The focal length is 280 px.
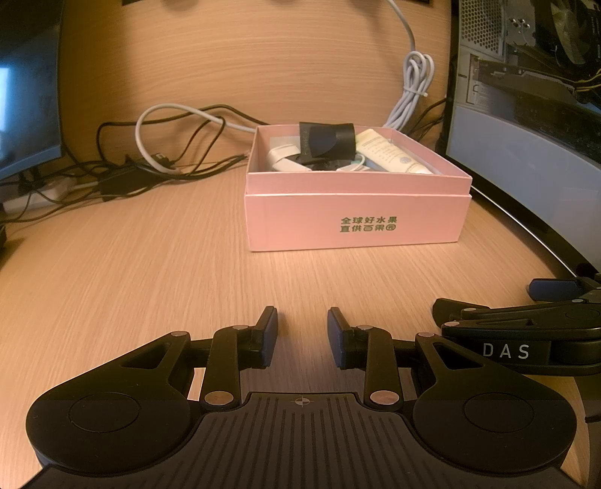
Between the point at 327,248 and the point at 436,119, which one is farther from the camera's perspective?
the point at 436,119

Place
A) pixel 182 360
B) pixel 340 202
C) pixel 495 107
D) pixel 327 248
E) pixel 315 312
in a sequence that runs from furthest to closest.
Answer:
pixel 495 107, pixel 327 248, pixel 340 202, pixel 315 312, pixel 182 360

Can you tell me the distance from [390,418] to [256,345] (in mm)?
54

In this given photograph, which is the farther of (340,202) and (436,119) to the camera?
(436,119)

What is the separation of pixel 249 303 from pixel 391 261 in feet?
0.40

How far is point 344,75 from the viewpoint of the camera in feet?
1.24

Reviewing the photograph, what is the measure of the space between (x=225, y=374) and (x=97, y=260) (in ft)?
0.77

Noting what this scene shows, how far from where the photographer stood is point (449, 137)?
1.189 feet

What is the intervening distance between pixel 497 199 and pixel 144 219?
1.387 ft

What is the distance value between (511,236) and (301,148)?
28.7 centimetres

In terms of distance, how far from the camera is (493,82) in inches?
11.62

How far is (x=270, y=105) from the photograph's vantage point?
39.3 cm

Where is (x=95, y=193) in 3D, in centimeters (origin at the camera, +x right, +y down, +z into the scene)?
(-32.0, -8.7, 34.2)

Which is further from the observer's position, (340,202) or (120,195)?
(120,195)

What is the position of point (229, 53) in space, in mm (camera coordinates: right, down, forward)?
(-107, -293, 335)

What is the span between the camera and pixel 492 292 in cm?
19.4

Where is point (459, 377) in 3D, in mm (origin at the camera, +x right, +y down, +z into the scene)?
(44, 35, 62)

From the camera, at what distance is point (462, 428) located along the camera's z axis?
45 millimetres

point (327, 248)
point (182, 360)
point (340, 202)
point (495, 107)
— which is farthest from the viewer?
point (495, 107)

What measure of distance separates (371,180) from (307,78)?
274mm

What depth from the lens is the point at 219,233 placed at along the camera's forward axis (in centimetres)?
26.0

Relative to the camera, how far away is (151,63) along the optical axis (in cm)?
31.6

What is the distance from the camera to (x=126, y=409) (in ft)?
0.16
